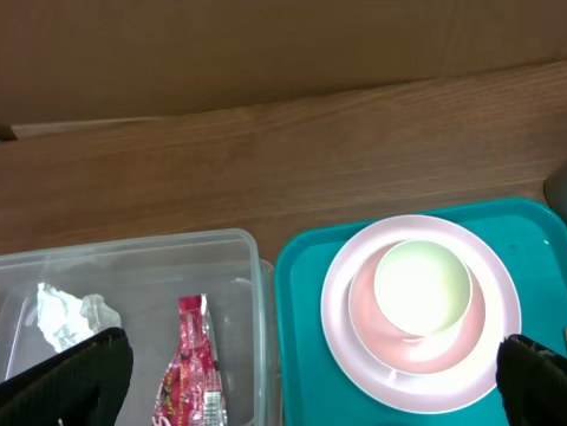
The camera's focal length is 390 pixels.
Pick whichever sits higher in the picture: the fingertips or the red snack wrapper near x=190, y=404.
In the picture, the fingertips appear higher than the red snack wrapper near x=190, y=404.

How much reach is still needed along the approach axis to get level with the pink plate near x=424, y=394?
167mm ahead.

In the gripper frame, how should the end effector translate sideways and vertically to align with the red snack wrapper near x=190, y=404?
The gripper should go 117mm left and 244mm down.

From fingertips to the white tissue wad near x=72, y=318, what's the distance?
Around 357mm to the white tissue wad near x=72, y=318.

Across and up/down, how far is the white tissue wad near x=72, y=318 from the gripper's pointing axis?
Move 231mm left and 175mm down.

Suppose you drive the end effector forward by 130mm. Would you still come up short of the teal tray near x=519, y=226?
Yes

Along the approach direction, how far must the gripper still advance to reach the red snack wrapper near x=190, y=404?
Still 171mm.

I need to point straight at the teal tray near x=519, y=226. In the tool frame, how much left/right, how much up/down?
Move 213mm right and 116mm down.

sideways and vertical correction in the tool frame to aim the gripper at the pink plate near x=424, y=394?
You'd move 98mm right and 225mm down.

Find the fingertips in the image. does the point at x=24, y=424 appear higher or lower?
The point at x=24, y=424 is lower in the image.

